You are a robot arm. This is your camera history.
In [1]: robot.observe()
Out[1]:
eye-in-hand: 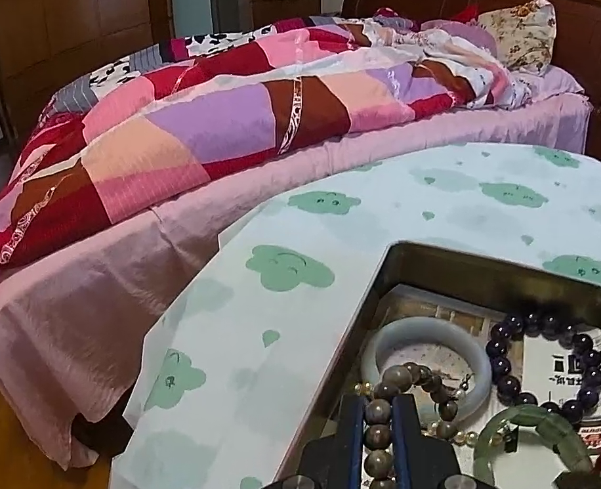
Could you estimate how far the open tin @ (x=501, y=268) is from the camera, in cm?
~22.7 centimeters
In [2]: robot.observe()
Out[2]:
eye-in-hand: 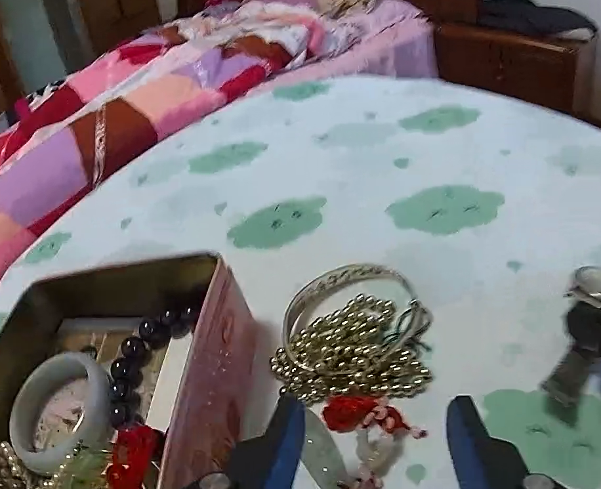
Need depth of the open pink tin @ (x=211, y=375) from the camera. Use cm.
~14.6 centimeters
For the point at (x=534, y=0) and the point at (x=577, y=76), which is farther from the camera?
The point at (x=534, y=0)
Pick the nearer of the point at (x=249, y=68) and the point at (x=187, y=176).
The point at (x=187, y=176)
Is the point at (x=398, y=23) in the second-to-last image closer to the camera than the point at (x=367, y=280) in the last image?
No
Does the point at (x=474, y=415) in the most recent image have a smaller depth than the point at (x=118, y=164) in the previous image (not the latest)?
Yes
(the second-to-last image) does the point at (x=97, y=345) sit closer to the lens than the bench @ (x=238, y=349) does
No
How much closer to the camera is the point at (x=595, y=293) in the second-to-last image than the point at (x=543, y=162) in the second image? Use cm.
4.7 centimeters
